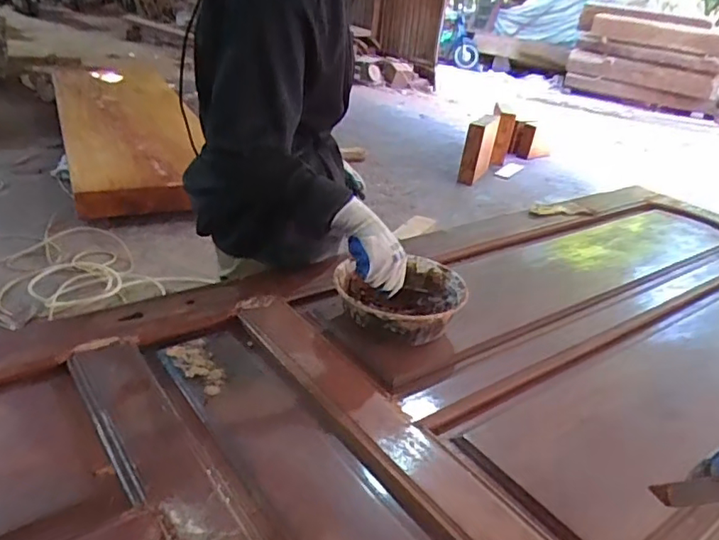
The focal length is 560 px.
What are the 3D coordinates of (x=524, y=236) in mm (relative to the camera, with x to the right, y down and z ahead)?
(382, -76, 1303)

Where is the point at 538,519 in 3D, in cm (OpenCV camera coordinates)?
(19.2, 26.7, 60.6)

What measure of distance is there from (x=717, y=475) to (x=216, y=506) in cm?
44.8

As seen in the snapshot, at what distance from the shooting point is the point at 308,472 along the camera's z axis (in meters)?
0.63

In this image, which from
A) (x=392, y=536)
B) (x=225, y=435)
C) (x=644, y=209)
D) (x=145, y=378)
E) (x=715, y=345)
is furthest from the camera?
(x=644, y=209)

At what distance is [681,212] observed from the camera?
5.011 ft

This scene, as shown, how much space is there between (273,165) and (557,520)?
1.829ft

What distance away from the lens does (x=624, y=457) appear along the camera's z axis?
27.93 inches

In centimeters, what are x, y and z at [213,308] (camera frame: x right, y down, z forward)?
(-23.6, 6.3, 91.3)

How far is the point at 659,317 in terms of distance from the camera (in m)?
1.03

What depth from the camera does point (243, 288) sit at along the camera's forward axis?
97.6cm

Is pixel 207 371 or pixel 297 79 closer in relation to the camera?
pixel 207 371

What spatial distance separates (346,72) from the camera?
97.8 cm

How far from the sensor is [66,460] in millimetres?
622

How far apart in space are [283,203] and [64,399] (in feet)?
1.27

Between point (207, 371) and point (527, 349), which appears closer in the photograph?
point (207, 371)

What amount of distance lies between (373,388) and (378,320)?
10.3 centimetres

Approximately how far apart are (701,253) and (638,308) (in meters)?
0.41

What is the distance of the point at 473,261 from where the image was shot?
1201 millimetres

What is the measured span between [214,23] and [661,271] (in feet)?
3.32

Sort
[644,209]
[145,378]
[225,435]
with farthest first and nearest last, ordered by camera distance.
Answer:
[644,209], [145,378], [225,435]

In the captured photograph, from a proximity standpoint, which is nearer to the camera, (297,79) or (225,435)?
(225,435)

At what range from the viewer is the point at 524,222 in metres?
1.35
